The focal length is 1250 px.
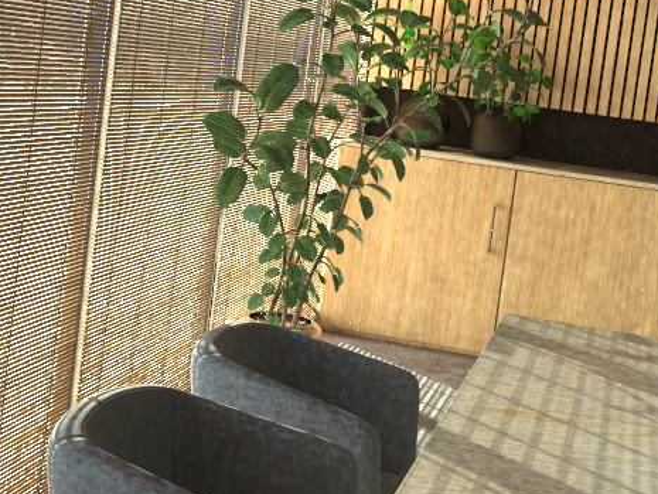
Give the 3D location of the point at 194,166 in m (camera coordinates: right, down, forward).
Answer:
(-0.59, -0.36, 5.61)

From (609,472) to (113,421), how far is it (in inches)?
46.7

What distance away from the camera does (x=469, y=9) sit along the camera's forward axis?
8662 mm

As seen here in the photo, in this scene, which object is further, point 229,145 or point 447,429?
point 229,145

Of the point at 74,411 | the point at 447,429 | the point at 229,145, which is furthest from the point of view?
the point at 229,145

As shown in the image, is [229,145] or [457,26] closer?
[229,145]

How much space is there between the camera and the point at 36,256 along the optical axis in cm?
425

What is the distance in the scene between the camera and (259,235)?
6.78 metres

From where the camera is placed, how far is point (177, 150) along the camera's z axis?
17.6 feet

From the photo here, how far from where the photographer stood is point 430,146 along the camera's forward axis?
825 centimetres

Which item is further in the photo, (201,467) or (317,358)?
(317,358)

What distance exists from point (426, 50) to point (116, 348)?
400 centimetres

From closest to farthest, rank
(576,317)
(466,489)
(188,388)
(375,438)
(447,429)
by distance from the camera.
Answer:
(466,489)
(447,429)
(375,438)
(188,388)
(576,317)

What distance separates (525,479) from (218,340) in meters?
1.24

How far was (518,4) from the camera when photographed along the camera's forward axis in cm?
838

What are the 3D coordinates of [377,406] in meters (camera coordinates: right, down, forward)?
(0.16, 0.52, 4.13)

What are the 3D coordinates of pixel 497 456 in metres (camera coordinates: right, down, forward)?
(0.40, 0.50, 3.01)

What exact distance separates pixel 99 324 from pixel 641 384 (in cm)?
209

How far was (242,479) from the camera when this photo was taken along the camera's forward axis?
3286 millimetres

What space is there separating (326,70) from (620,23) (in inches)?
139

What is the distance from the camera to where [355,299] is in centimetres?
828

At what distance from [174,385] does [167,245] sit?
2.47 ft

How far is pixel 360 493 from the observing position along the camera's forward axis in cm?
354
